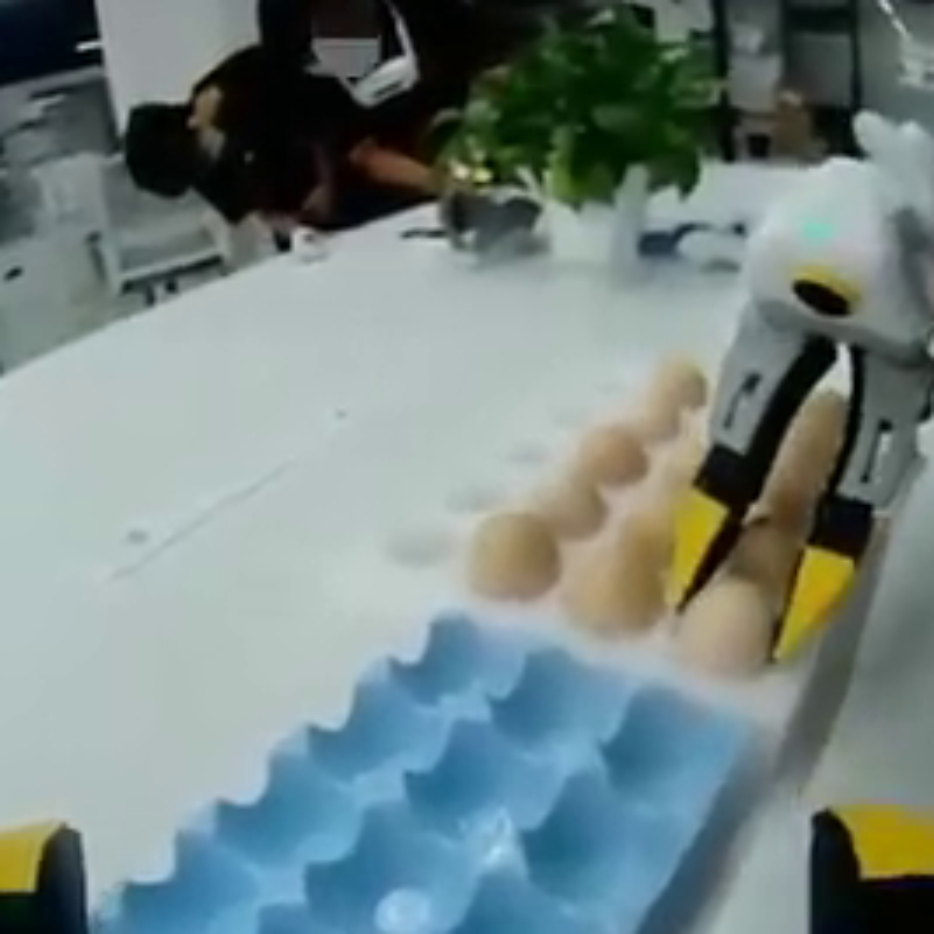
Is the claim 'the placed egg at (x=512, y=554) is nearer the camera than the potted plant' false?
No
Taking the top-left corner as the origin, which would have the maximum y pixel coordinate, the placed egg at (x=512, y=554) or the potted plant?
The placed egg
